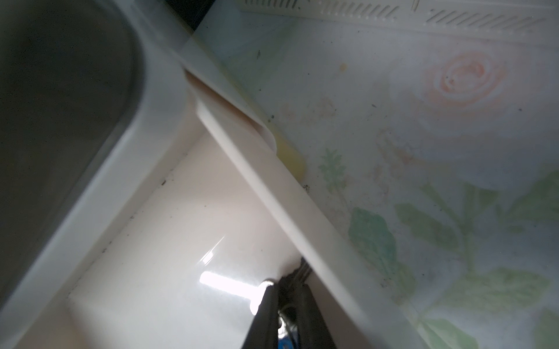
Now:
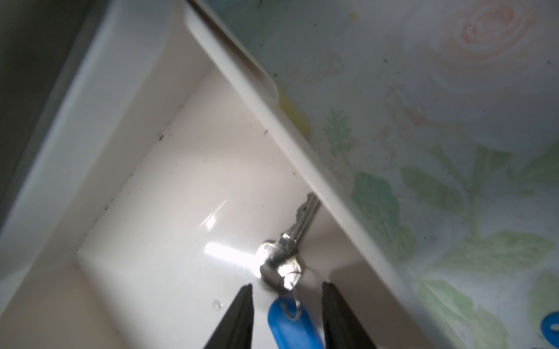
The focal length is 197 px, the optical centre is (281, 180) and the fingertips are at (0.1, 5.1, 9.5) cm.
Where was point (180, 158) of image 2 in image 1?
[181, 203]
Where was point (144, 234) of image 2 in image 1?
[140, 275]
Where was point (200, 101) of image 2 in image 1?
[203, 148]
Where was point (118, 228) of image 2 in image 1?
[114, 269]
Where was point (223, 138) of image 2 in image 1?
[223, 182]
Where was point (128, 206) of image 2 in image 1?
[126, 246]
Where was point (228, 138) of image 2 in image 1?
[228, 182]
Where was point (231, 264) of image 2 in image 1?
[231, 297]
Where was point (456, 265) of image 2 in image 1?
[457, 303]
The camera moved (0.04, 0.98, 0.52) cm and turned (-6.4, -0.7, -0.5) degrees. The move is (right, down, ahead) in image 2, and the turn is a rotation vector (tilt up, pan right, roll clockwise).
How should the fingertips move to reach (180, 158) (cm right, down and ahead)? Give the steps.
Match in image 1: (181, 203)
Lens distortion: small, but non-square pixels can throw off triangulation
Estimated depth ≈ 10.9 cm
Right of the camera = (x - centre x) × depth / focal length = (180 - 281) × 10.9 / 197 = -5.6 cm
Down from the camera = (y - centre y) × depth / focal length = (158 - 180) × 10.9 / 197 = -1.2 cm
From the fingertips = (right, down, depth) - fingertips = (-5.6, -1.2, 10.9) - (0.1, 5.1, 9.5) = (-5.7, -6.3, 1.4) cm
Between the fingers? no
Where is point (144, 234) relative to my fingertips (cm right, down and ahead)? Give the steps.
Match in image 1: (140, 275)
Lens distortion: small, but non-square pixels can throw off triangulation
Estimated depth ≈ 12.3 cm
Right of the camera ≈ -8.6 cm
Down from the camera ≈ 3.2 cm
From the fingertips = (right, down, depth) - fingertips = (-8.6, 3.2, 12.3) - (0.1, 5.1, 9.5) = (-8.7, -1.9, 2.8) cm
Between the fingers? no
